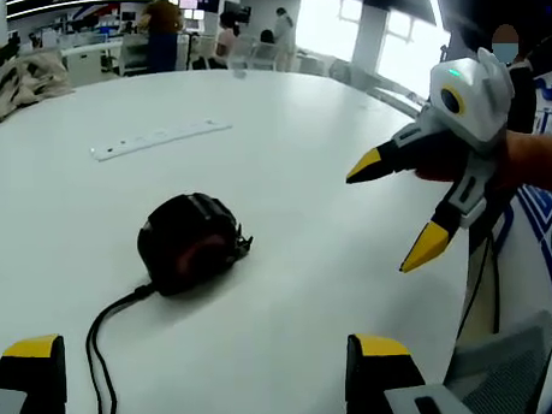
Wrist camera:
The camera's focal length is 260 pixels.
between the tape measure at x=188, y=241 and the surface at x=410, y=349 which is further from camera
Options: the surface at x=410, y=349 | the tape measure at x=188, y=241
the surface at x=410, y=349
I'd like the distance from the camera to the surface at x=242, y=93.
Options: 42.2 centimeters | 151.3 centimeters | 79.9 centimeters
79.9 centimeters
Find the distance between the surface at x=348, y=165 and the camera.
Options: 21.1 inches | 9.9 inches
21.1 inches
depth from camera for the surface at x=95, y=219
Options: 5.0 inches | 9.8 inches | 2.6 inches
9.8 inches
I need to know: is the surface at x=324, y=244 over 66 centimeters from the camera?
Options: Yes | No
No
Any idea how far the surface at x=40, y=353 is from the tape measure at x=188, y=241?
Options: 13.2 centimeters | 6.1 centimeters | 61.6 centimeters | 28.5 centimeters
13.2 centimeters
